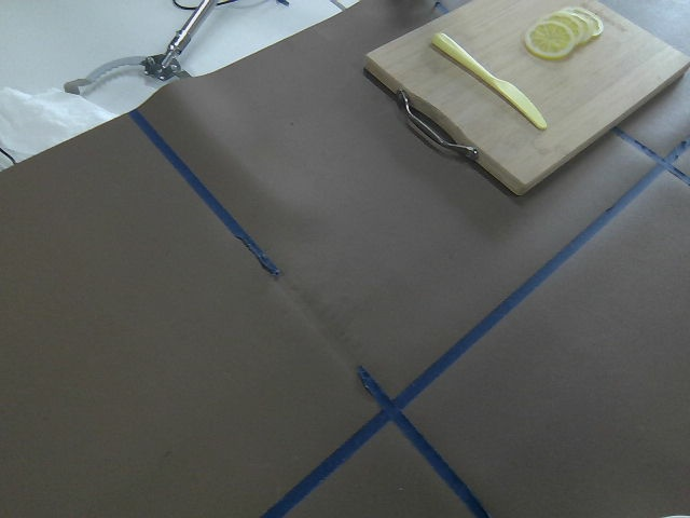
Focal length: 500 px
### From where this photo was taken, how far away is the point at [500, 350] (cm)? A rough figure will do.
Somewhere near 41 cm.

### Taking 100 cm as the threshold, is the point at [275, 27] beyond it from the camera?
No.

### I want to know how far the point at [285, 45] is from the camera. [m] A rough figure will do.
Somewhere near 0.59 m.

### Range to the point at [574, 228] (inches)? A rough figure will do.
Roughly 19 in from the viewpoint.

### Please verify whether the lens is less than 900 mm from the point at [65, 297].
Yes.

